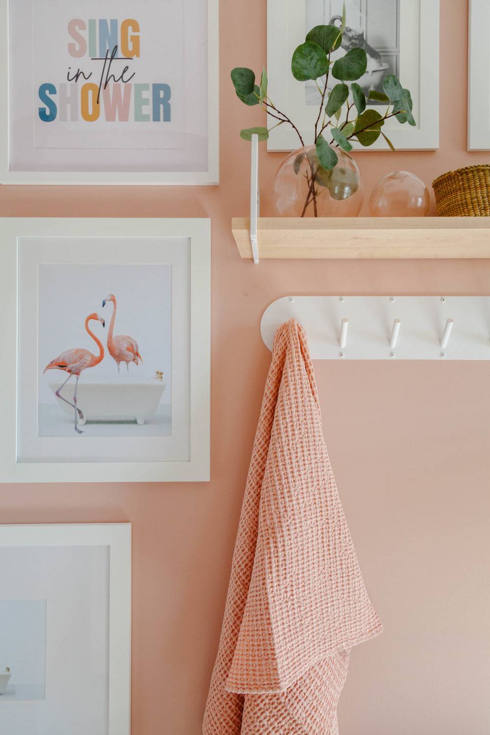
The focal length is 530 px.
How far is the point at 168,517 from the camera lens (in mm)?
943

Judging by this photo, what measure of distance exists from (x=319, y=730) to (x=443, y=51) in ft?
3.69

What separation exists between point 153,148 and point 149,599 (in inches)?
31.4

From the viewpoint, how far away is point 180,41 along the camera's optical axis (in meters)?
0.93

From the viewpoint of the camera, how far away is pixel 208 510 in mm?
943

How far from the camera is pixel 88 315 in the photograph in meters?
0.95

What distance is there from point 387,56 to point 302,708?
3.49 feet

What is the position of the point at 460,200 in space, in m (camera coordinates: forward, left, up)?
(0.81, -0.33, 0.26)

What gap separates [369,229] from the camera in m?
0.77

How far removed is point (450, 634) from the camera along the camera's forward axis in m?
0.93

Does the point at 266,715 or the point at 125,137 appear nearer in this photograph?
the point at 266,715

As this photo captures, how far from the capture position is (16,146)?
37.2 inches

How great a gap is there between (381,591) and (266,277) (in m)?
0.59

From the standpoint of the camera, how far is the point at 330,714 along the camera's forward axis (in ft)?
2.63

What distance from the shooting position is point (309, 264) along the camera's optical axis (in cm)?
95

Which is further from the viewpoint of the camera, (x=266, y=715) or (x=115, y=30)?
(x=115, y=30)

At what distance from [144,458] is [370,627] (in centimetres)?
47

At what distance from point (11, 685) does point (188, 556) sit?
0.38 meters

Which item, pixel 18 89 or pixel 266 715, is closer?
pixel 266 715

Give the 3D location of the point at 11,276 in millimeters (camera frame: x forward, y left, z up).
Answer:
(941, 414, 161)

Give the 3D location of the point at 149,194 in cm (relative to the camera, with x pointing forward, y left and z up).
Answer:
(95, 17, 31)
